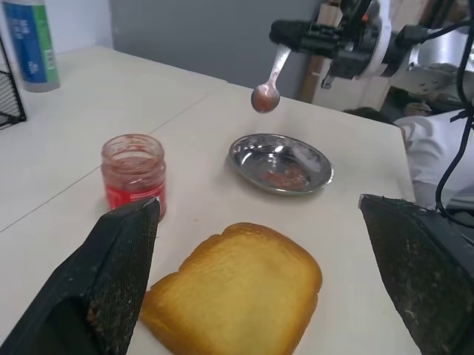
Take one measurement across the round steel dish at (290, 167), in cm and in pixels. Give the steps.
True size ≈ 13.5 cm
Endpoints: (228, 152), (332, 178)
Size in pixels = √((332 - 228)² + (178 - 152)²) = 107 px
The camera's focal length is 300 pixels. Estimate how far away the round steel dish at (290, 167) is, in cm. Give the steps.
Distance = focal length · true size / size in pixels = 300 · 13.5 / 107 = 37.9 cm
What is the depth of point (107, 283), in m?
0.060
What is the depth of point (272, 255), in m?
0.254
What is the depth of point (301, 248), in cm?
26.6
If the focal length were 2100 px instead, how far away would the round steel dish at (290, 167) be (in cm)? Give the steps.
Distance = focal length · true size / size in pixels = 2100 · 13.5 / 107 = 265.0 cm
